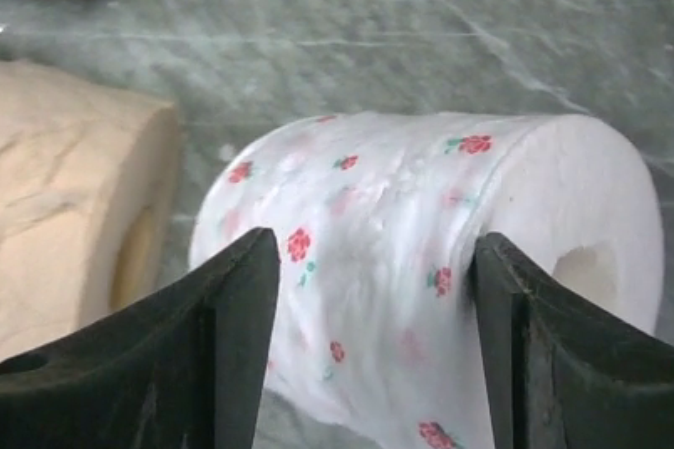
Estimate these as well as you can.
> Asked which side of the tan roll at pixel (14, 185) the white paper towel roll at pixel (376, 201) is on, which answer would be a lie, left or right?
left
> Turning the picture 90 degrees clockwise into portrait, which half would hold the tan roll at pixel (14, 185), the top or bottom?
top
